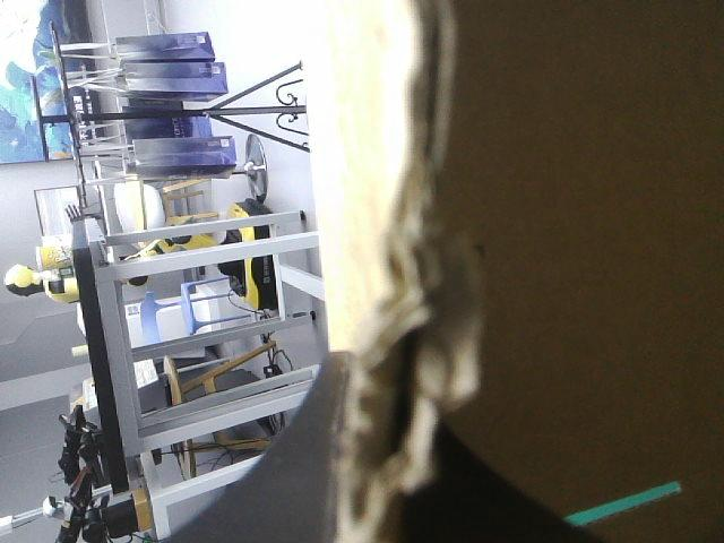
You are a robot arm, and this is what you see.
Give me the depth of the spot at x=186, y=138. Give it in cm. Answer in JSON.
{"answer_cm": 354.6}
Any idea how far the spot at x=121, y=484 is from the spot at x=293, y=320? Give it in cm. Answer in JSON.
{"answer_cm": 175.7}
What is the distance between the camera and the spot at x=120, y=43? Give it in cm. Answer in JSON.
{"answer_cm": 334.8}
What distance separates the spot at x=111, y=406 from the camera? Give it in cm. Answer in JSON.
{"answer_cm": 197.4}
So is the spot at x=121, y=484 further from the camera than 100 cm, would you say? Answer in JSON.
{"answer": true}
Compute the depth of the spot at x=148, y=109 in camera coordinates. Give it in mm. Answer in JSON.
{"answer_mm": 3512}
